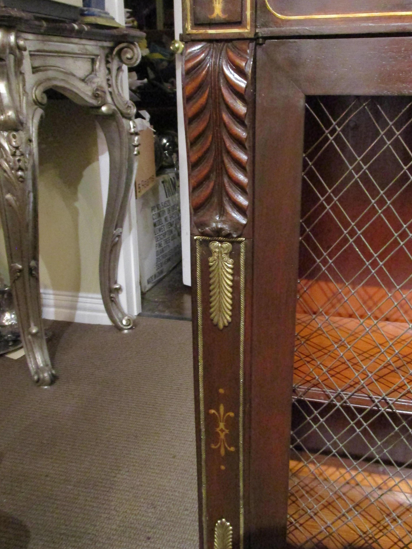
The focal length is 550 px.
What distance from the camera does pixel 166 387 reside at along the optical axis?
1.54 m

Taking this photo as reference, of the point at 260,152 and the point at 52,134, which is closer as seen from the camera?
the point at 260,152

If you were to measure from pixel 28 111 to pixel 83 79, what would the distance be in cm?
25

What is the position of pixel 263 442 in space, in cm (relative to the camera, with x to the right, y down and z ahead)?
(8, 23, 76)

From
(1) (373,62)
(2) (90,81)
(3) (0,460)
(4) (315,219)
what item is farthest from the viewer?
(2) (90,81)

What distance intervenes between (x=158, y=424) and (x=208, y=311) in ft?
2.46

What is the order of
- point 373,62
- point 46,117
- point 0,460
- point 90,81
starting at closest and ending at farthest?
point 373,62 → point 0,460 → point 90,81 → point 46,117

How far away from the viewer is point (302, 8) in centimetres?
58

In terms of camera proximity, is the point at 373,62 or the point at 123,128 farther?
the point at 123,128

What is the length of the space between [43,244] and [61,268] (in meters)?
0.10

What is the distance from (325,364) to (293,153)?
35 centimetres

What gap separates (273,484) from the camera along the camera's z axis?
775mm

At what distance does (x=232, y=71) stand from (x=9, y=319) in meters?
1.36

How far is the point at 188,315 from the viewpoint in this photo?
6.46 ft

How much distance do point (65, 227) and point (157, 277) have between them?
551 millimetres

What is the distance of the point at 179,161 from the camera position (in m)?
2.38

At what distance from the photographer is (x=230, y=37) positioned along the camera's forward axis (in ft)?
1.99

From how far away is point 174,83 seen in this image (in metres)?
2.44

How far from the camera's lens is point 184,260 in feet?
7.26

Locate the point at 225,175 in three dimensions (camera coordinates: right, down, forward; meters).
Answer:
(0.02, -0.12, 0.66)

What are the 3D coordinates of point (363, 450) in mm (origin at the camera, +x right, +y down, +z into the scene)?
(292, 327, 1011)

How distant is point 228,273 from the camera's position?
692 millimetres
